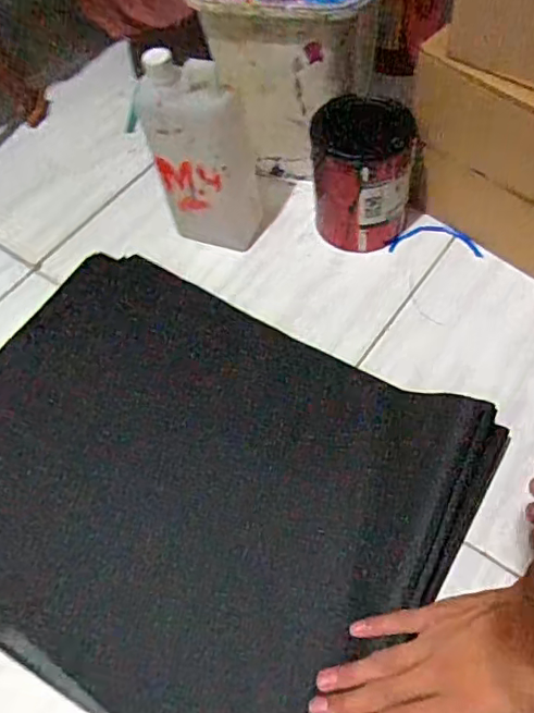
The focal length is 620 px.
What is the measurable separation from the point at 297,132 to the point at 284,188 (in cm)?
8.8

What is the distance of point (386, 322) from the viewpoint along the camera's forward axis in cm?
67.3

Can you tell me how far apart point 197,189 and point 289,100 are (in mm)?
147

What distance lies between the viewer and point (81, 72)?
3.096ft

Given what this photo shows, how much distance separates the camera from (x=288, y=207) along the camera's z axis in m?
0.784

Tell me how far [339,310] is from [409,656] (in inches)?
14.25

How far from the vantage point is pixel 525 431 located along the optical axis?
59.4cm

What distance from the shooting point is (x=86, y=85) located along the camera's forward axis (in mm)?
929

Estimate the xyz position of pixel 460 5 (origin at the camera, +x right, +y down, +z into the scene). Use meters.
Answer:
(0.176, -0.317, 0.550)

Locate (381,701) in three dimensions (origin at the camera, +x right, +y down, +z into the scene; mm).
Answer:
(80, 239, 431)

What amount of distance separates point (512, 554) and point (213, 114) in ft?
1.635

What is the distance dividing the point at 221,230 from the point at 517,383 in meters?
0.397

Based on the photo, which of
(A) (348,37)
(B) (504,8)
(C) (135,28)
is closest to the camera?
(B) (504,8)

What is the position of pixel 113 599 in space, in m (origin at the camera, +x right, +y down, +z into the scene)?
(-0.132, 0.211, 0.557)

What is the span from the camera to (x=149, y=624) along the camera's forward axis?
1.788ft

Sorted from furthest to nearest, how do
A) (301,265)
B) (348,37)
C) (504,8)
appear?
(301,265)
(348,37)
(504,8)

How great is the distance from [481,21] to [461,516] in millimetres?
446

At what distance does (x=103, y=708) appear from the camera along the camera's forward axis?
51.1 cm

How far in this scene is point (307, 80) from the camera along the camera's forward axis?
0.670 metres

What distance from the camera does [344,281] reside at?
0.708 m

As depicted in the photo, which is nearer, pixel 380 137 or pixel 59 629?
pixel 59 629

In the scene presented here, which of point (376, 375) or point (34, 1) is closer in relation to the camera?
point (376, 375)

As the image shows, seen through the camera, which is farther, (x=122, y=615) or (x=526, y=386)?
(x=526, y=386)
